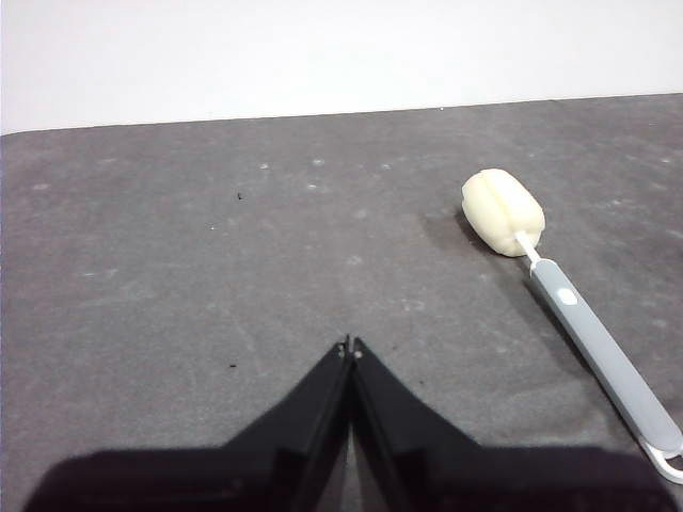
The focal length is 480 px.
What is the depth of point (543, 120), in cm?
71.8
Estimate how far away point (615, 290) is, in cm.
36.1
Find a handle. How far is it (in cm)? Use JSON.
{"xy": [634, 399], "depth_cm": 25.7}
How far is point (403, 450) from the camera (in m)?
0.08
